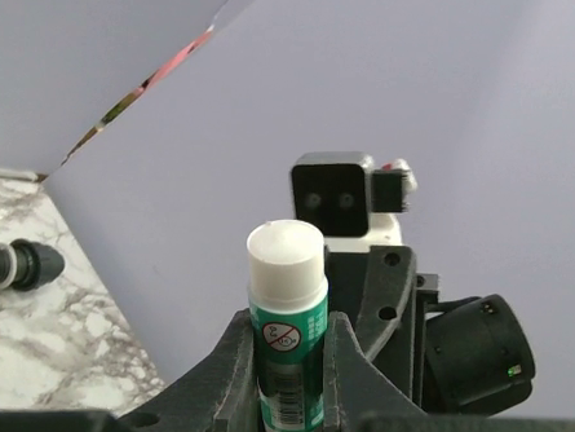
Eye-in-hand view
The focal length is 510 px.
The photo places the spot at pixel 323,329 at a depth of 124 mm.
The photo places the spot at pixel 348,97 at a depth of 792 mm.
The photo places the spot at pixel 419,226 at a depth of 751 mm.
The photo places the spot at pixel 89,399 at a depth of 666 mm.
The photo places the spot at pixel 556,280 at a depth of 689 mm.
The photo places the spot at pixel 442,413 at a depth of 286 mm.
Along the camera's viewing axis, the spot at pixel 324,417 is 73 mm out.
